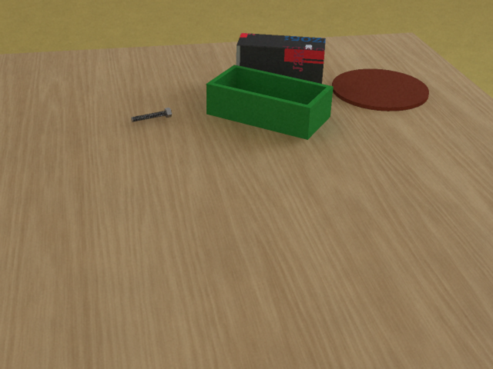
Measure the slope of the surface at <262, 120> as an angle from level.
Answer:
90°
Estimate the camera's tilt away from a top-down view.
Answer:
59°
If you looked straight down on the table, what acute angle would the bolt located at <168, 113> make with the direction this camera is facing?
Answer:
62°
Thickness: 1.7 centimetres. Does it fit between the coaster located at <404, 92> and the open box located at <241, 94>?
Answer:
yes
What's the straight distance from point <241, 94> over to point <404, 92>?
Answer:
17.6 centimetres
